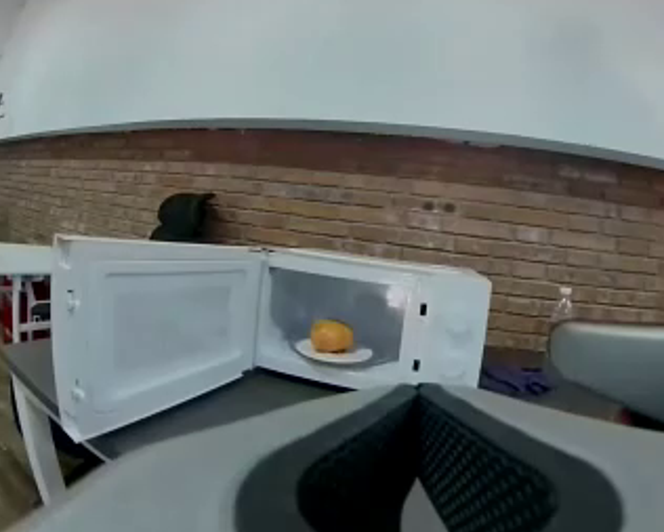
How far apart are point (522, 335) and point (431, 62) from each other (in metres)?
0.945

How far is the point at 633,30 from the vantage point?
576 mm

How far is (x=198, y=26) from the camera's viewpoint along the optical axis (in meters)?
1.180

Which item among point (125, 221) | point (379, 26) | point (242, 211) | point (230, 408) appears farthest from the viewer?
point (125, 221)

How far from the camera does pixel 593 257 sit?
2.637ft

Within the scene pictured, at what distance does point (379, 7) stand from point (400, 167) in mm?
586

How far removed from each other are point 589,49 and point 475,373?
105.9 cm

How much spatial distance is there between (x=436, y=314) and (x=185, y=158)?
1.291 meters

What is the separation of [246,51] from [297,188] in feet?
1.875

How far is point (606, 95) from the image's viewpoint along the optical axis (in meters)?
0.648

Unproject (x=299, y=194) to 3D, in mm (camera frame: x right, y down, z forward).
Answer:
(-123, -257, 1159)

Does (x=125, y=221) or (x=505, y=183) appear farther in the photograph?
(x=125, y=221)

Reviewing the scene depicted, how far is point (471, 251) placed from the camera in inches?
37.49

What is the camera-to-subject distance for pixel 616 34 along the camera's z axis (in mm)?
605

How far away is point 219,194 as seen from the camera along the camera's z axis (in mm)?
1284

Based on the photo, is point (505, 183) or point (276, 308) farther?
point (505, 183)

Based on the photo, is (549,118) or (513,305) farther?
(513,305)

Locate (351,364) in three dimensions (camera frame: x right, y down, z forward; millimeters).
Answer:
(35, 199, 636)

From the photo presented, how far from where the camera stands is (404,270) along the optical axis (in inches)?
21.81

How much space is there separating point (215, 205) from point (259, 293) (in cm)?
78.2

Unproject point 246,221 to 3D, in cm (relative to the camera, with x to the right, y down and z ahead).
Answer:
(-32.9, -16.5, 123.8)

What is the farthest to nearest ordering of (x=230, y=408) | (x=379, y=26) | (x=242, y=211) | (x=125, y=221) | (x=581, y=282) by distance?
(x=125, y=221), (x=242, y=211), (x=379, y=26), (x=581, y=282), (x=230, y=408)

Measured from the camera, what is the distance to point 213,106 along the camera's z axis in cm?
113.6
